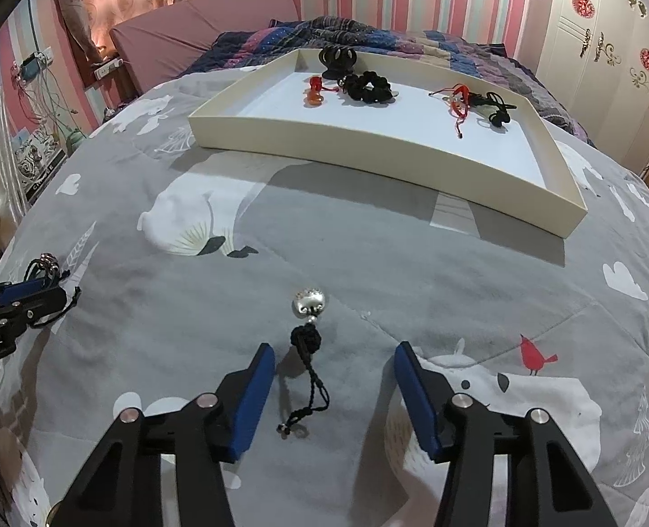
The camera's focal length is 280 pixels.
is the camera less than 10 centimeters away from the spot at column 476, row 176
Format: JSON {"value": false}
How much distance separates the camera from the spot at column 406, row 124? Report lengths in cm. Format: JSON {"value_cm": 23.5}
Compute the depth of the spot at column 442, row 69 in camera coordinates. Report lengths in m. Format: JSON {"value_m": 0.276}
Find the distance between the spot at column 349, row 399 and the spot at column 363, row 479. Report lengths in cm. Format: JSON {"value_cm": 3.8}
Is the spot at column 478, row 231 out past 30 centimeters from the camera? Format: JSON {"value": false}
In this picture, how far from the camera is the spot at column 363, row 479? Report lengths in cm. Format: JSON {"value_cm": 9.1}
